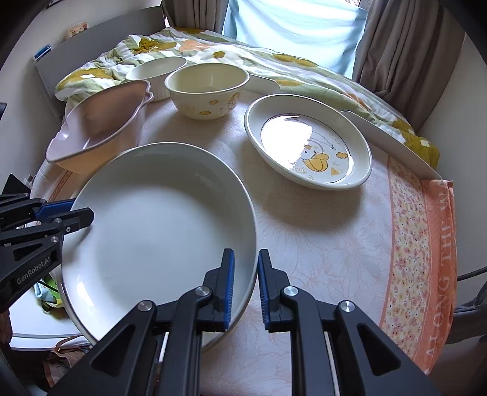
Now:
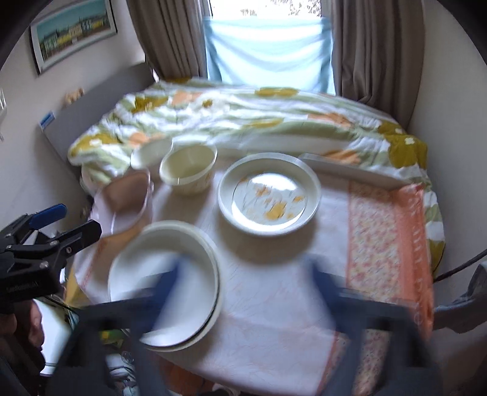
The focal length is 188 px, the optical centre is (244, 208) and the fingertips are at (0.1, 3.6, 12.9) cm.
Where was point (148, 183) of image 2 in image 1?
[145, 93]
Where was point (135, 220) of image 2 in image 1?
[114, 132]
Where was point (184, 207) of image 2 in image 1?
[190, 134]
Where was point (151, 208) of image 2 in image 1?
[141, 129]
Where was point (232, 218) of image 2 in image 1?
[264, 151]
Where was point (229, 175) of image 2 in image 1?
[260, 105]
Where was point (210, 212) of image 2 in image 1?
[227, 145]
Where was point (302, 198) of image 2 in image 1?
[346, 155]
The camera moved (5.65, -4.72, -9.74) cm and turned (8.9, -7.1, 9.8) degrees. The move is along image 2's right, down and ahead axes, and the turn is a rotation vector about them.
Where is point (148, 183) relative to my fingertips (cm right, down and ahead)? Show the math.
Same point in image 1: (145, 93)
Lens distortion: too large to triangulate
Depth by eye ≈ 30.3 cm
Right of the camera ≈ -17.2 cm
Down from the camera ≈ -4.4 cm
Offset = (right, down, depth) − fingertips = (-17.2, -4.4, 30.3) − (0.1, 3.6, 12.9) = (-17.3, -8.0, 17.4) cm
Between the fingers? no
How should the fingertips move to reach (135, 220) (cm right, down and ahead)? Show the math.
Same point in image 1: (114, 132)
Lens distortion: too large to triangulate
Depth by eye ≈ 25.9 cm
Right of the camera ≈ -17.2 cm
Down from the camera ≈ 2.0 cm
Offset = (right, down, depth) − fingertips = (-17.2, 2.0, 25.9) − (0.1, 3.6, 12.9) = (-17.3, -1.6, 13.0) cm
Between the fingers? no
